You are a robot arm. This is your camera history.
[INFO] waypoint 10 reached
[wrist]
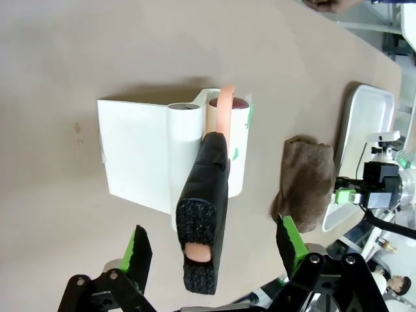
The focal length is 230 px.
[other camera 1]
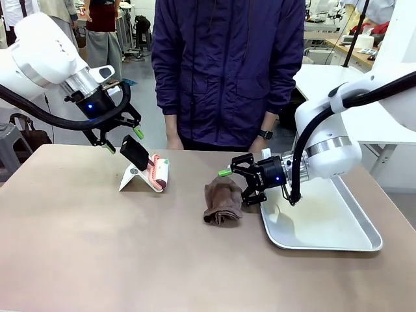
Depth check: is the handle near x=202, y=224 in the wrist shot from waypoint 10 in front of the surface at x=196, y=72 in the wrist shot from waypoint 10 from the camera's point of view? yes
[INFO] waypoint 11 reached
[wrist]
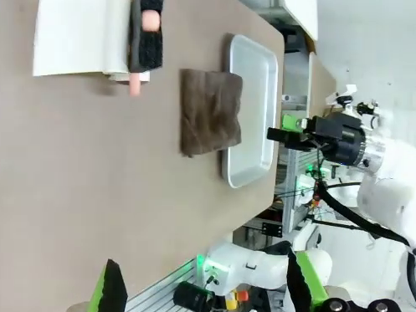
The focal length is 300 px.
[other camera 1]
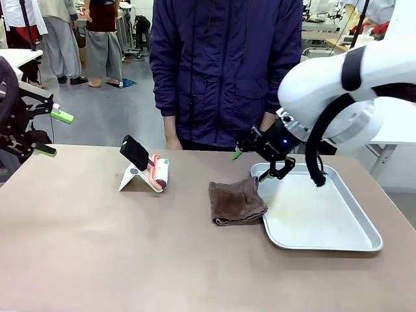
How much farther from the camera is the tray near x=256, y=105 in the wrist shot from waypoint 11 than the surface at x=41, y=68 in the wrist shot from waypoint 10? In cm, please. 66.0 cm
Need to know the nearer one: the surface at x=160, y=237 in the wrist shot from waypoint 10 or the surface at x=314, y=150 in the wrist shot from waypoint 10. the surface at x=160, y=237 in the wrist shot from waypoint 10
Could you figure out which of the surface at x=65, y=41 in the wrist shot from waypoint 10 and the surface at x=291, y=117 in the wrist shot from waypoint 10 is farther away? the surface at x=291, y=117 in the wrist shot from waypoint 10
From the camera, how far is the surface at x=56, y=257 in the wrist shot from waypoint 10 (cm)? 23.0 cm
